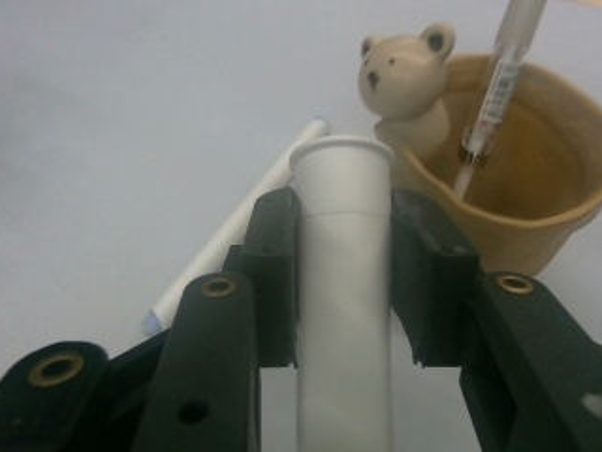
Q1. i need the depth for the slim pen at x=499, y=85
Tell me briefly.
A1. 134 millimetres, roughly.

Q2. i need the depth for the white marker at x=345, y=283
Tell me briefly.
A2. 81 millimetres, roughly.

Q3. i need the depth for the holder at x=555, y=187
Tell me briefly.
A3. 151 millimetres, roughly.

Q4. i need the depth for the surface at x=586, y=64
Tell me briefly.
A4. 251 millimetres, roughly.

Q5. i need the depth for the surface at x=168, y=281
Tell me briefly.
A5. 204 millimetres, roughly.

